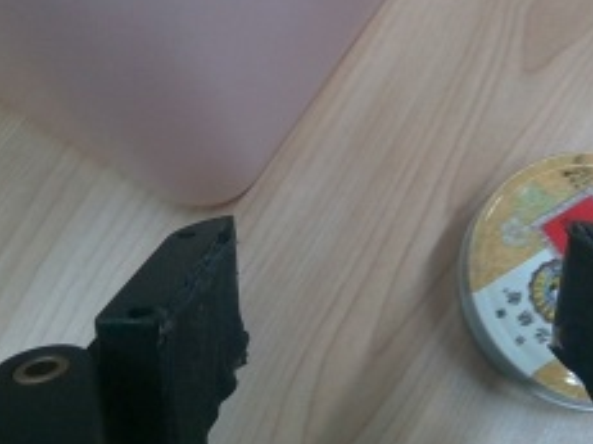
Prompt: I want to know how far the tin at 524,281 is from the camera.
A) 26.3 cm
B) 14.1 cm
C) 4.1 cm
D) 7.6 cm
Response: B)

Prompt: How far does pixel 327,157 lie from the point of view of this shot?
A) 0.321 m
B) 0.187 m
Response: B)

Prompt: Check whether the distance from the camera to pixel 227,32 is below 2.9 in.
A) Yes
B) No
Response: B)

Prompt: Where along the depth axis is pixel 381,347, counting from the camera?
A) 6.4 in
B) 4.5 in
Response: A)

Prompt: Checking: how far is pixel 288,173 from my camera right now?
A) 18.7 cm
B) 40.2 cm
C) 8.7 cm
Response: A)

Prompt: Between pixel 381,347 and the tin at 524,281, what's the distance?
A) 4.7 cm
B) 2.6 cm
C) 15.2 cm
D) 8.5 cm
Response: A)

